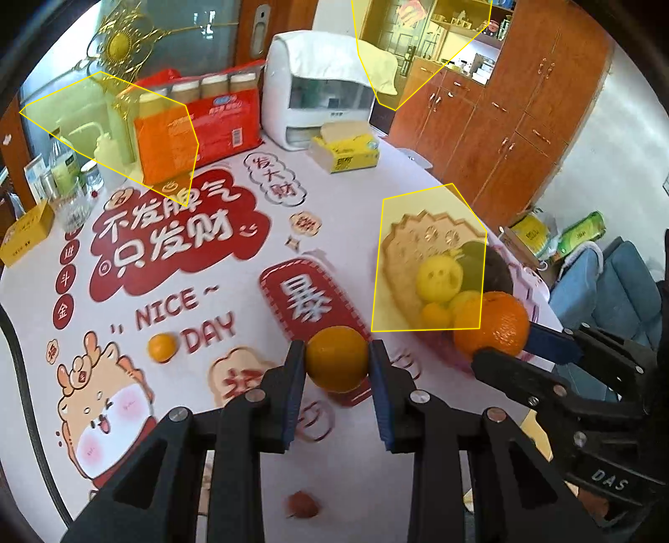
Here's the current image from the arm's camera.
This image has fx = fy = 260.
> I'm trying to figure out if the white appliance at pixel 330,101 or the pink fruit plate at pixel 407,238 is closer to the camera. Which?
The pink fruit plate is nearer.
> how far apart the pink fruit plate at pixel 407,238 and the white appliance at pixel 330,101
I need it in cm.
roughly 38.2cm
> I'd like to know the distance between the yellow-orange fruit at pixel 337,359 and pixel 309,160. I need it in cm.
Around 53.0cm.
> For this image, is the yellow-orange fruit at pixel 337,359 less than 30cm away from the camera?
Yes
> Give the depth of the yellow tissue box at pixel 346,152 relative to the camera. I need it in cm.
Depth: 48.9cm.
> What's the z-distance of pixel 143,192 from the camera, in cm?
Estimated at 39.1cm.
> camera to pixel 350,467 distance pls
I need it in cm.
Roughly 21.9cm.
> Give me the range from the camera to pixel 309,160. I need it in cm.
Pixel 309,160 sits about 53.4cm away.
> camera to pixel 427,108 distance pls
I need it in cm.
160.9cm.
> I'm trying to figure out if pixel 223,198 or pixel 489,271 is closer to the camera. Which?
Should be pixel 489,271.
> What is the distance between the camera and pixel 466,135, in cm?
About 145.5cm.
